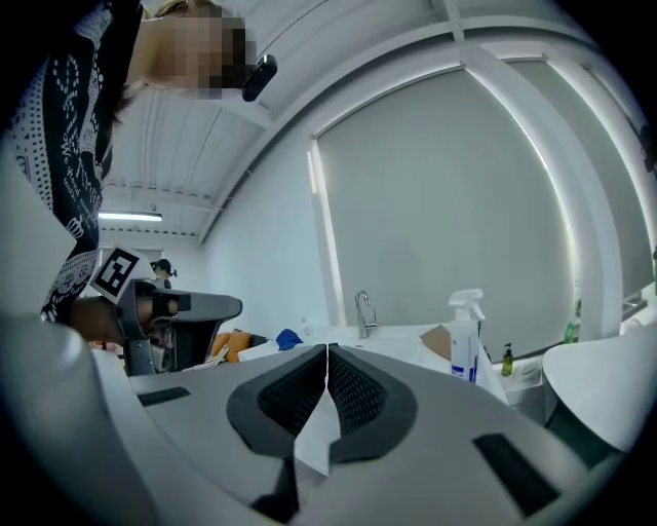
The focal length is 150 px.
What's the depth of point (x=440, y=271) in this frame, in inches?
Looks like 29.5 in.
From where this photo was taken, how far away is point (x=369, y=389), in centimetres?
It's 6.3 cm away.
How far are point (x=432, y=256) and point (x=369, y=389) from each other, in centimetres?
About 92.4 cm, straight-line.
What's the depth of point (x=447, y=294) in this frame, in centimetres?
The camera is 72.4 cm from point (x=447, y=294).
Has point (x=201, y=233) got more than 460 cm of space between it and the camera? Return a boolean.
false
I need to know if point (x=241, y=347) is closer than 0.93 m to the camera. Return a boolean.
false
